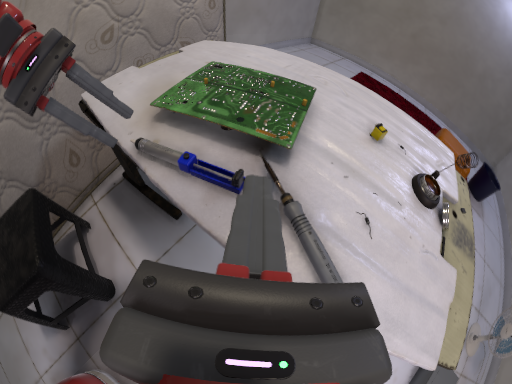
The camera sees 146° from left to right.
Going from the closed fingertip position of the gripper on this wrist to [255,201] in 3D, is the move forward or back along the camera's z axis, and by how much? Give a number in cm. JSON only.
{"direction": "back", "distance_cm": 4.2}

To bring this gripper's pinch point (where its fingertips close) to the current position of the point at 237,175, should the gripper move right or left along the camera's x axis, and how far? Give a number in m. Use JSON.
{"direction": "left", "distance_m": 0.022}

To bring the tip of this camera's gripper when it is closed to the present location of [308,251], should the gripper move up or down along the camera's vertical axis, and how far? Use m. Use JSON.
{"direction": "down", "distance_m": 0.068}

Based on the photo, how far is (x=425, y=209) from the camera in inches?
10.36

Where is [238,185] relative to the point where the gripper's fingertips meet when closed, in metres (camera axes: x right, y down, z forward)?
(-0.022, -0.002, 0.065)

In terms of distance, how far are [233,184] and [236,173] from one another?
0.015 metres

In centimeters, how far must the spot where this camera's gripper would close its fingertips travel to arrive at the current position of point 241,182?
7.4

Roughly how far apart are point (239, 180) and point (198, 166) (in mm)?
60

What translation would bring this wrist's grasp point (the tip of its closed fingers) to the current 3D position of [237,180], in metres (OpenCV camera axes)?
(-0.022, -0.007, 0.055)

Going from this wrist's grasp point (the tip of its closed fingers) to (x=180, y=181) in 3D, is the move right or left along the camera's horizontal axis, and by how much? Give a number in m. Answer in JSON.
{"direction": "left", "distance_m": 0.097}

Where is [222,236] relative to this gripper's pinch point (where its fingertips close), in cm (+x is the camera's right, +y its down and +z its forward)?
(-3.8, 5.4, 4.4)

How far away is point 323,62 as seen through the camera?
5.695 feet

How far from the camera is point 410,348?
14.5 centimetres

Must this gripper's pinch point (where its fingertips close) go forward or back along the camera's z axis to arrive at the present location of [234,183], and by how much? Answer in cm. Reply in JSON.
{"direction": "forward", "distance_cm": 6.1}

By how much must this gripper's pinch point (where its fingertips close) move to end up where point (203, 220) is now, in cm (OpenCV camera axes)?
(-6.0, 3.8, 5.1)

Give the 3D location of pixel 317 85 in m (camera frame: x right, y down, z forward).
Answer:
(0.150, -0.260, 0.429)

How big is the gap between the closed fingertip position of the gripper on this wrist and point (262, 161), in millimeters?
112

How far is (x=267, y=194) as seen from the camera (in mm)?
136

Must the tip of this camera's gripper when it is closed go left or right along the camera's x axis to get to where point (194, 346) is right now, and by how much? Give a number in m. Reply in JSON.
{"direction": "left", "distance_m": 0.016}
